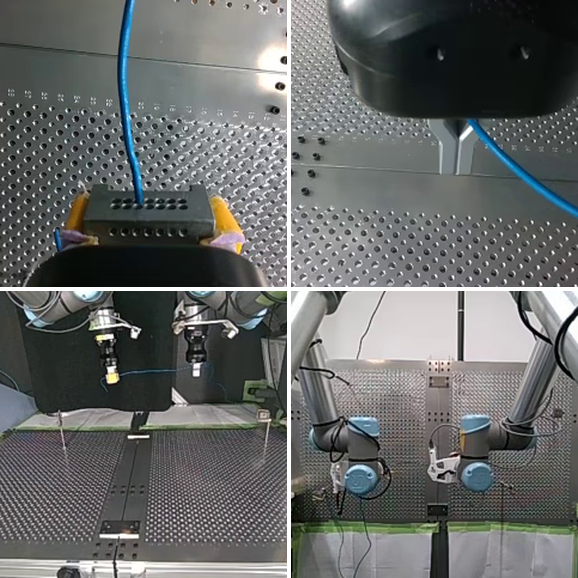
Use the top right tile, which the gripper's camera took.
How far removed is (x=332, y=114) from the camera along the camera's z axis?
61.2cm

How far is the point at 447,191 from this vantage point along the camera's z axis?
52.2 cm

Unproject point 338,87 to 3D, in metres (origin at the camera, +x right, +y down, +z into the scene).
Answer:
(-0.161, -0.095, 0.653)

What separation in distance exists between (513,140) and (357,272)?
0.29m

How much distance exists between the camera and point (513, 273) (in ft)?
1.49

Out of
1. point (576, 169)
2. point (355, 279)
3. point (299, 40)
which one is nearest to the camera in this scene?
point (355, 279)

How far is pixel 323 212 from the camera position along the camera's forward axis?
0.49 m

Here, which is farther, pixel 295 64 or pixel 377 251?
pixel 295 64

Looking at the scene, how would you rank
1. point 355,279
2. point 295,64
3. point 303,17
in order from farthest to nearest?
point 303,17
point 295,64
point 355,279

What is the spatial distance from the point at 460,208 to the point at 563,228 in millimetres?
132

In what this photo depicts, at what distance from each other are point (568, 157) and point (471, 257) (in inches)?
8.51

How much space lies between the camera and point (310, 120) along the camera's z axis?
60.1 centimetres

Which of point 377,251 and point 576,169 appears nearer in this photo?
point 377,251

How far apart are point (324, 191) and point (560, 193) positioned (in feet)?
1.04

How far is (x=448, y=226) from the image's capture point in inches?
19.23

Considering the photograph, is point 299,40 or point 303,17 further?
point 303,17

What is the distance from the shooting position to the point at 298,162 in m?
0.55

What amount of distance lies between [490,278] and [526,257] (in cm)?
5.4

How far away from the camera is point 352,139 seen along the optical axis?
57.8cm

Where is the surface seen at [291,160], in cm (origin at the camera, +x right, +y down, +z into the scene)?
(-20.4, 2.4, 54.9)

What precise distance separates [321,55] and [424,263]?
0.44 m

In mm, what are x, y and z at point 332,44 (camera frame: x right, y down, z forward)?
(-192, -187, 729)

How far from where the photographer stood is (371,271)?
446 millimetres
